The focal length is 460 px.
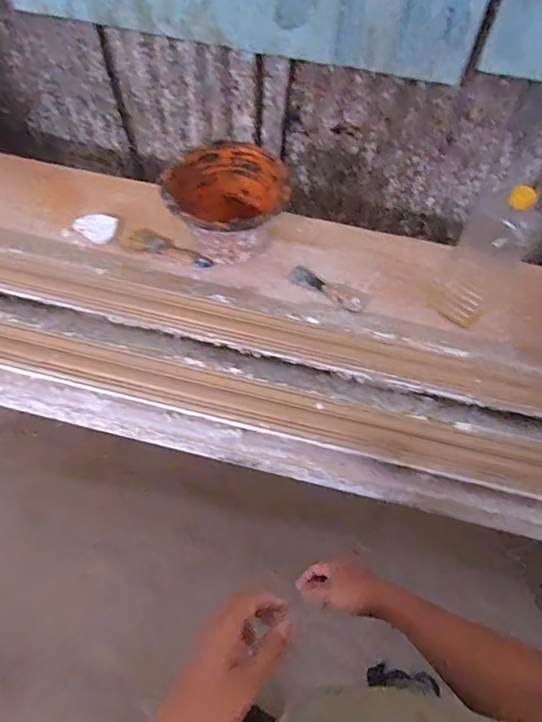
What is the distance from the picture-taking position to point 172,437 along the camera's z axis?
83.8cm

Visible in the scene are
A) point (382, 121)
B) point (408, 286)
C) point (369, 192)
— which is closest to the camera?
point (408, 286)

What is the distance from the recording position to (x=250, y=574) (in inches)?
68.52

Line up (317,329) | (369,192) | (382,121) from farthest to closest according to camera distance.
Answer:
(369,192) → (382,121) → (317,329)

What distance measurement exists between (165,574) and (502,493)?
1.28 metres

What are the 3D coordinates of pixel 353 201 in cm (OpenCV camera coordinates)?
(28.4, -54.7, 154.9)

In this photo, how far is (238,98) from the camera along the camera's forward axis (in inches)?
51.94

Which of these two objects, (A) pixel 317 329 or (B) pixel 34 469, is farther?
(B) pixel 34 469

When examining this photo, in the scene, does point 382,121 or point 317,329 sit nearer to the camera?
point 317,329

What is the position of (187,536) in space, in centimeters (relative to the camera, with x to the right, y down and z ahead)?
(-31.0, 65.0, 172.4)

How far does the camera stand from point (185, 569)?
1.67 metres

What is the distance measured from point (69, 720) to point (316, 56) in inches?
75.41

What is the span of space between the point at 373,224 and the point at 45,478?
1444 mm

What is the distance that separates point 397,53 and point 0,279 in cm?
104.8

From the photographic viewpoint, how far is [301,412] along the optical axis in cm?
78.5

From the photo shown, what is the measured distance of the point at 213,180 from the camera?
100.1 centimetres

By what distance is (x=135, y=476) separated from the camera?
5.645 feet

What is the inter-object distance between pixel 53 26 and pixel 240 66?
574 millimetres

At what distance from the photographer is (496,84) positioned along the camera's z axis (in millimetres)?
1146

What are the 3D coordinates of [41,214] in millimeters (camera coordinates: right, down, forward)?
(-542, -347, 1089)

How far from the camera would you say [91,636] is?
1.45 meters

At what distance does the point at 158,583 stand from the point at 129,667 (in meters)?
0.25

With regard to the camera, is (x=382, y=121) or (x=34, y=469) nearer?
(x=382, y=121)
